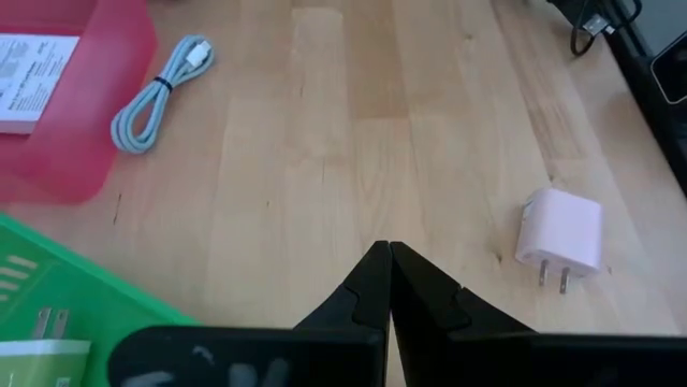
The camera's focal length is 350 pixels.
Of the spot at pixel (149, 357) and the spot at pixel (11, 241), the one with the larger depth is the spot at pixel (11, 241).
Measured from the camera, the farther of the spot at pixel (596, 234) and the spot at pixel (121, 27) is the spot at pixel (121, 27).
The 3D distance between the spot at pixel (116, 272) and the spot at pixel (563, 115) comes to 337 mm.
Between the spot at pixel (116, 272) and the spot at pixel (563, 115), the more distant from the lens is the spot at pixel (563, 115).
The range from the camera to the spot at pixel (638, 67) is 281 mm.
